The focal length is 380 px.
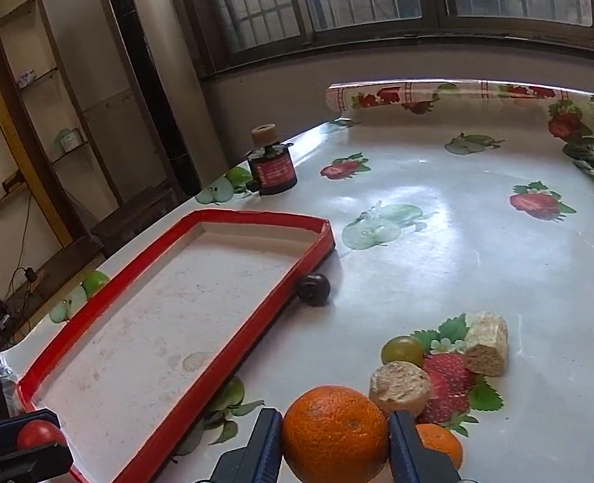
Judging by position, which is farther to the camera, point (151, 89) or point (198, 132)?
point (198, 132)

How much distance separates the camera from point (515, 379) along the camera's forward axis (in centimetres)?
19.5

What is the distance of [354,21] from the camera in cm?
158.7

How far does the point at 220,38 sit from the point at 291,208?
2.034m

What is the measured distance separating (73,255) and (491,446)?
2.107 m

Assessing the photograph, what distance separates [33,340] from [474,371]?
47.1 cm

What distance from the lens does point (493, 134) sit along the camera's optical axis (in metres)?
0.531

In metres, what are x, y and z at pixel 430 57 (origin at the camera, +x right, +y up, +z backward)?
(0.475, 0.726, -1.254)

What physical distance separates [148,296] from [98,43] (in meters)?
2.089

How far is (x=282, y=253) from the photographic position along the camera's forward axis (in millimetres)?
376

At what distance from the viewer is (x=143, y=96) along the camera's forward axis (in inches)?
71.46

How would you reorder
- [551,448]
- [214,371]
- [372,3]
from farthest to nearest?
1. [372,3]
2. [214,371]
3. [551,448]

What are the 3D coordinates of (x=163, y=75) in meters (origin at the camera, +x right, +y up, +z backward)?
(-0.707, 0.907, -1.779)

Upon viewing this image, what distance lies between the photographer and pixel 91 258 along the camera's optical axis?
1697 millimetres

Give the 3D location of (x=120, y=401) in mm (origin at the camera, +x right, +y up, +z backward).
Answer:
(-150, -124, -266)

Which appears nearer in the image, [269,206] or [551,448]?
[551,448]

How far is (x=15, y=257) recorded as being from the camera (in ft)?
5.629

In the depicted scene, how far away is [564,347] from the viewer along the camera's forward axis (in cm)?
20.0

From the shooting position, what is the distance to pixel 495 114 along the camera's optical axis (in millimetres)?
541

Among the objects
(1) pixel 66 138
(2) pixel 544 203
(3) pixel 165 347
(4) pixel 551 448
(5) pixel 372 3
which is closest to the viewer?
(4) pixel 551 448

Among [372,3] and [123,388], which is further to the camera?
[372,3]

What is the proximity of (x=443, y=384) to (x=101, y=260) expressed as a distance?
1872mm

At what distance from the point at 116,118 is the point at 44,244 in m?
0.833
